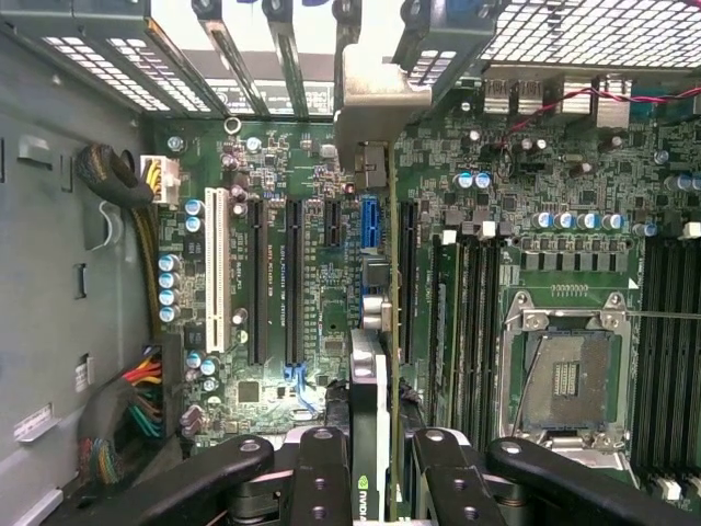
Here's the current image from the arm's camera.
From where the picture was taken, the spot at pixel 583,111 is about 8 inches away.
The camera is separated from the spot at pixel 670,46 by 7 inches.
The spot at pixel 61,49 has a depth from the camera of 6 inches.
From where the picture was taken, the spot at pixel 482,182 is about 9 inches away.
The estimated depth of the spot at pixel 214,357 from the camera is 9 inches.
